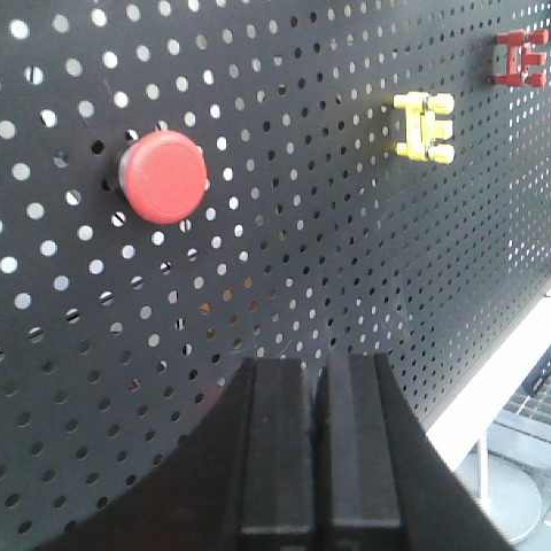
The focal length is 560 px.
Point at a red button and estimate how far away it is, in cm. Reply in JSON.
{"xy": [163, 175], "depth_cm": 23.3}
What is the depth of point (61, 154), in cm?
22.3
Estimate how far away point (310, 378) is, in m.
0.36
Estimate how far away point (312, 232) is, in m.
0.35
